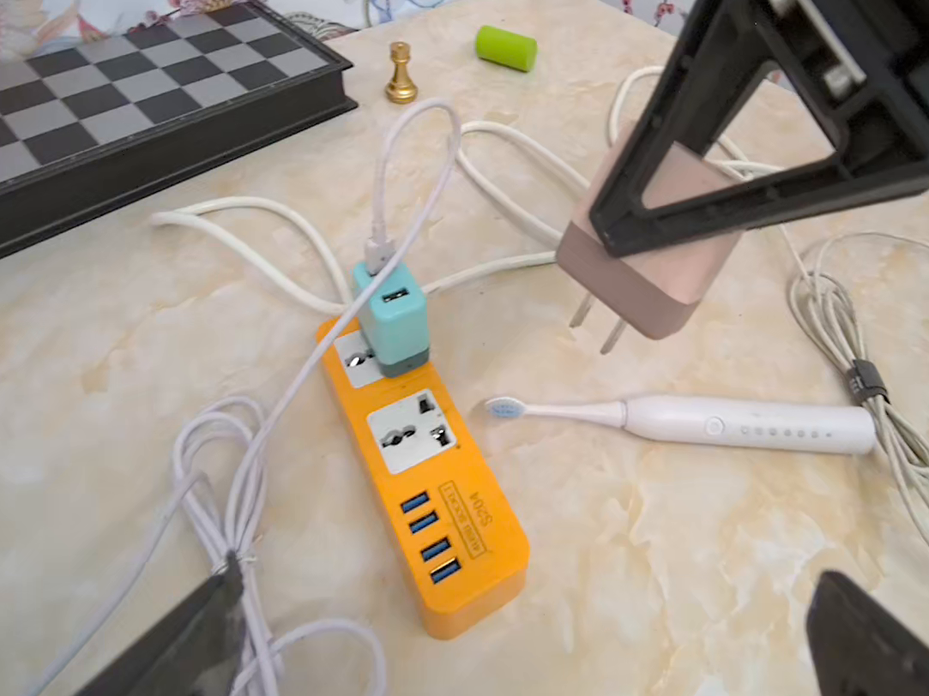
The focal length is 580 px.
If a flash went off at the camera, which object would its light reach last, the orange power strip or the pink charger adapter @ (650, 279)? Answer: The orange power strip
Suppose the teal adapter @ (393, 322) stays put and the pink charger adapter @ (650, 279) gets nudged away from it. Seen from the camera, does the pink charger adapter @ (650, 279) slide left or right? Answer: Right
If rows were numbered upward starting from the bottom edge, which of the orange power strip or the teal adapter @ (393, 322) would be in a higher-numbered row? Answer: The teal adapter
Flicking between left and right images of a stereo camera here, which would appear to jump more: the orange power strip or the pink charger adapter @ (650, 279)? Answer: The pink charger adapter
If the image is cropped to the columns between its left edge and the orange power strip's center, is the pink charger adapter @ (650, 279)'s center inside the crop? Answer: No
